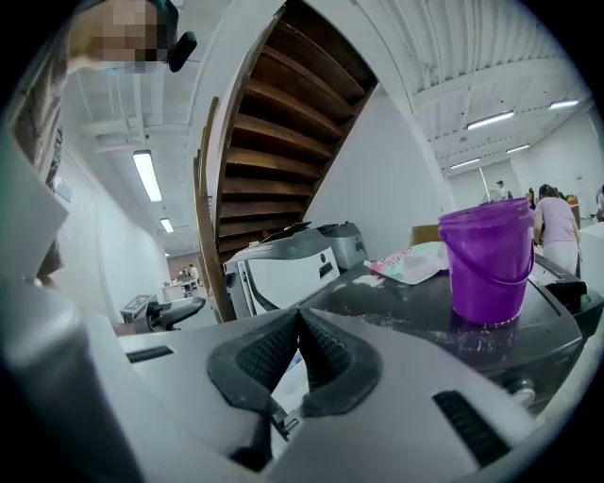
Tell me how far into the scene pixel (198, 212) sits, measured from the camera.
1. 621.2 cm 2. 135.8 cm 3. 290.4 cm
2. 135.8 cm
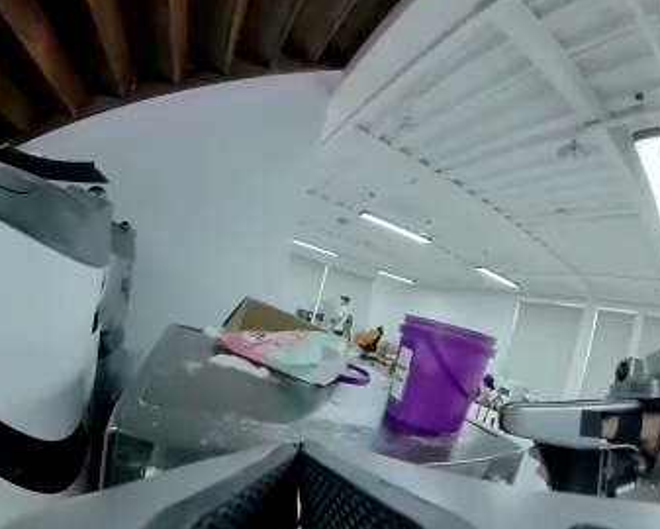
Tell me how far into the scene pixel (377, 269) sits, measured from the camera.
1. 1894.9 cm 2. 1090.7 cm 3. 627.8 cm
3. 627.8 cm
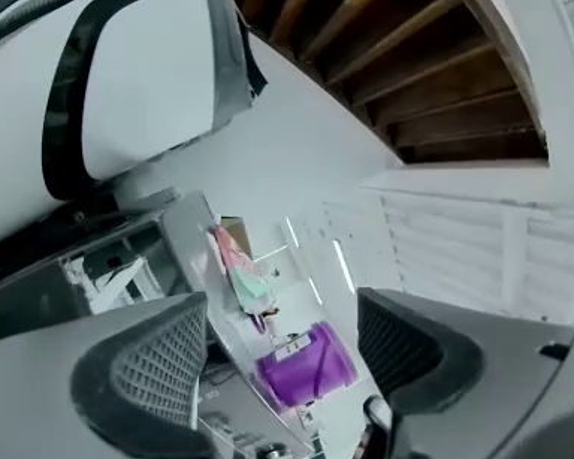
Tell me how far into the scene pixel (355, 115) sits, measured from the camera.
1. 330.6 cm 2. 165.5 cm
2. 165.5 cm
